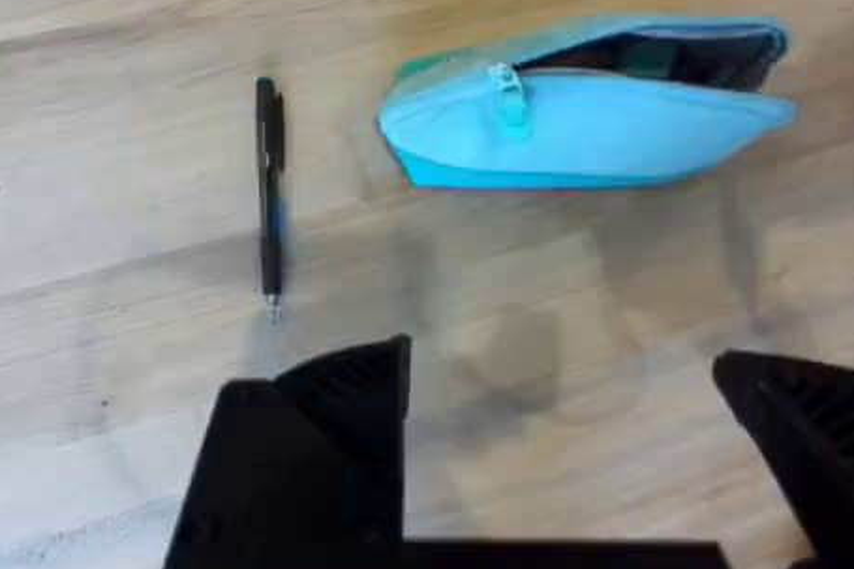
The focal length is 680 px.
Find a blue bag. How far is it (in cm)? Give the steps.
Position in the image: (610, 100)
Edges: (379, 111), (760, 94)
Size in pixels = sqrt((760 - 379)^2 + (111 - 94)^2) = 381 px
Actual size ≈ 21.2 cm
Depth = focal length * actual size / size in pixels = 680 * 21.2 / 381 = 37.8 cm
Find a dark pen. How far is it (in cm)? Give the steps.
Position in the image: (269, 98)
Edges: (268, 77), (275, 321)
Size in pixels = sqrt((275 - 268)^2 + (321 - 77)^2) = 244 px
Actual size ≈ 14.5 cm
Depth = focal length * actual size / size in pixels = 680 * 14.5 / 244 = 40.4 cm
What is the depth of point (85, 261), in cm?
39.3
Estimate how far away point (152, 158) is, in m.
0.40
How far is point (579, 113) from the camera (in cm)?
36.7
